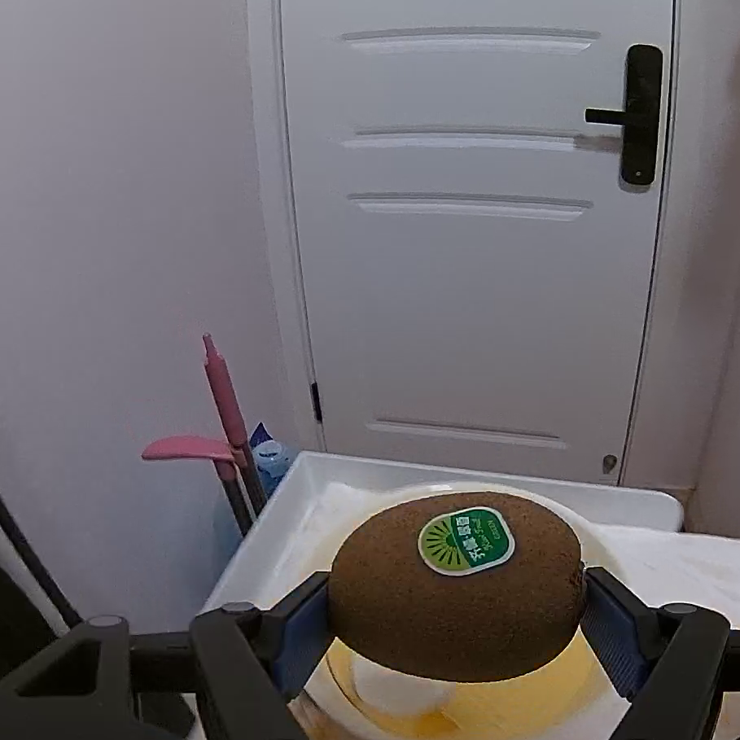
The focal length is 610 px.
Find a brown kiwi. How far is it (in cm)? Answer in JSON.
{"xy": [489, 625], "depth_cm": 12.1}
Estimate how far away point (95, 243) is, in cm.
70.7
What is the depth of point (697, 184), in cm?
101.2
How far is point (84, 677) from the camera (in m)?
0.08
